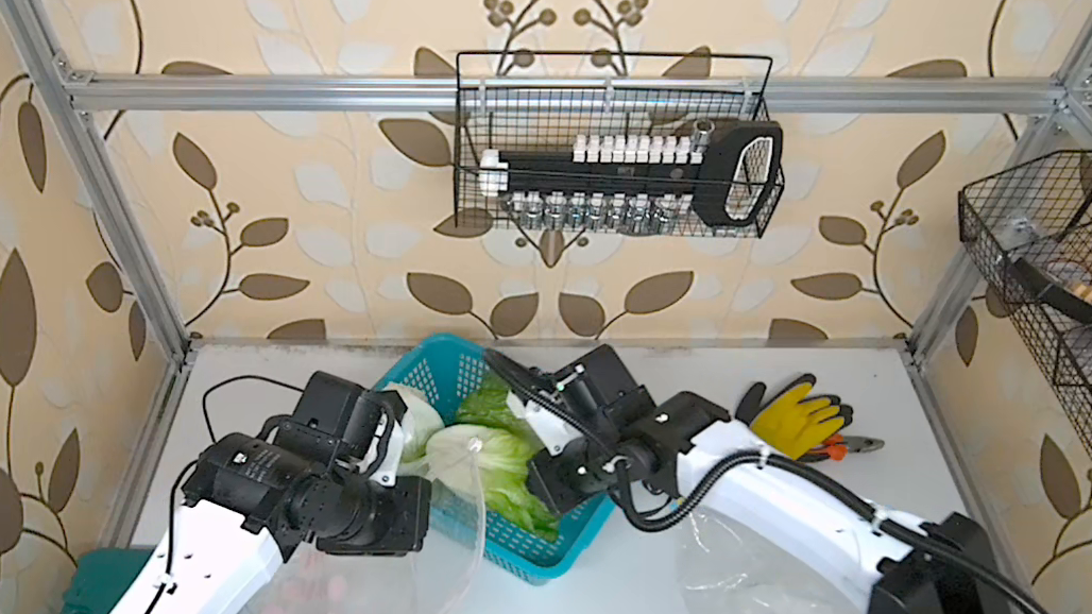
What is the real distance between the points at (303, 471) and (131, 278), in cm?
79.0
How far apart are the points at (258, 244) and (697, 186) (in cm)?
62.4
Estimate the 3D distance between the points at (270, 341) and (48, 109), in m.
0.435
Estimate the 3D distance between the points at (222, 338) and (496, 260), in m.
0.477
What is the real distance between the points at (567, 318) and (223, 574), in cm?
85.1
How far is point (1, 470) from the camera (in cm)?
86.4
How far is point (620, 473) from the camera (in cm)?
64.2
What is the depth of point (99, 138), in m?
1.009
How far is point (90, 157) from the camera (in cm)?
99.2
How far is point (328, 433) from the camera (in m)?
0.570
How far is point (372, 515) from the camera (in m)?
0.636
